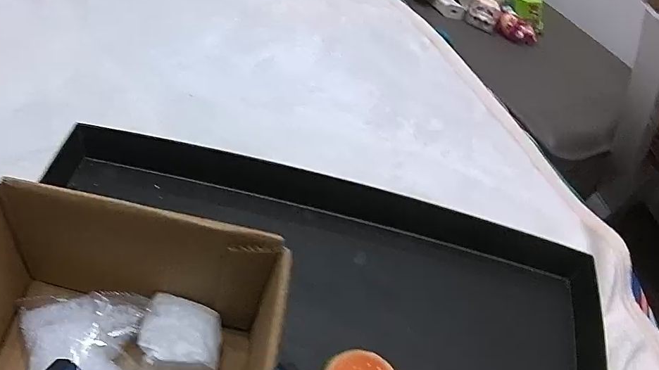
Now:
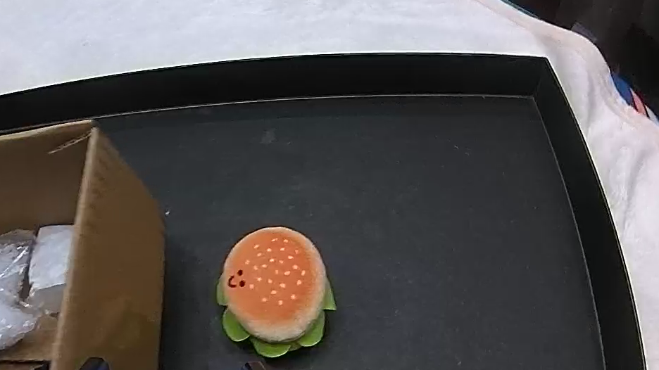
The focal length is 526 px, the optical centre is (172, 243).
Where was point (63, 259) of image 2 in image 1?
[190, 339]
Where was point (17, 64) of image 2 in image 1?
[115, 89]
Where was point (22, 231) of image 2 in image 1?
[139, 295]
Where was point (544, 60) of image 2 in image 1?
[590, 257]
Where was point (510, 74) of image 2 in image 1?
[559, 259]
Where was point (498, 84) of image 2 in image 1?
[547, 264]
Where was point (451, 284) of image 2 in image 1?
out of view
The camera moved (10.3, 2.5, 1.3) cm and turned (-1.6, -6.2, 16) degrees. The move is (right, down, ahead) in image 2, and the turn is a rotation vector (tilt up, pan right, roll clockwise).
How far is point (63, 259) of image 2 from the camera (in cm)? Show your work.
Match in image 1: (190, 339)
Lens distortion: small
With the camera's turn undone = (190, 339) rotated by (1.6, 6.2, -16) degrees = (271, 308)
Shift in x = 271 - 63 = 208 px
Pixels from centre = 271 - 172 = 99 px
Depth = (focal length * move right - pixels from centre * move ahead) / shift = (526 * 10.3 - 99 * 1.3) / 208 = (5417.8 - 128.7) / 208 = 5289.1 / 208 = 25.4 cm
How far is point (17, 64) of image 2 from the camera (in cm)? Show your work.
Match in image 1: (115, 89)
Lens distortion: too large to triangulate
Depth by eye ~ 45.4 cm
